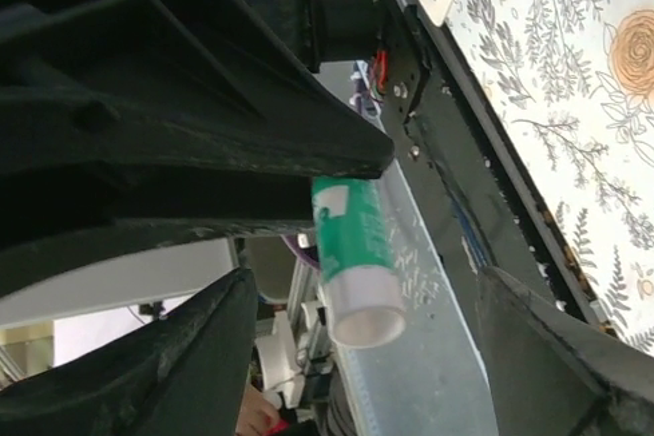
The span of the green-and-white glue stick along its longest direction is 4.7 cm.
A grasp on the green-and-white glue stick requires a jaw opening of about 1.8 cm.
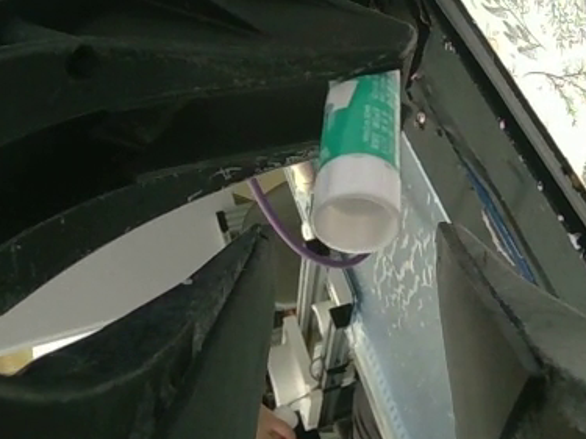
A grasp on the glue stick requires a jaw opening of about 1.8 cm.
